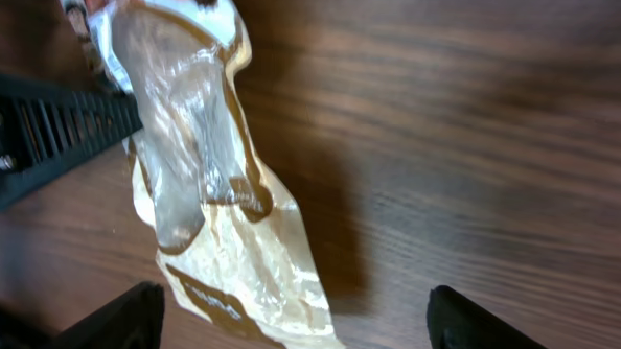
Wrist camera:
From the camera's viewpoint, the farther of the point at (293,311) and the point at (221,130) is the point at (293,311).
The point at (286,180) and the point at (221,130) are five centimetres apart.
When the point at (372,232) and the point at (193,19) are compared by camera distance, the farther is the point at (372,232).
From the camera's viewpoint, the farther of the point at (129,326) and the point at (411,167) is the point at (411,167).
In camera coordinates, the point at (286,180) has a depth of eighteen centimetres.
Taking depth into account, the point at (193,19) and the point at (129,326) are eleven centimetres apart.
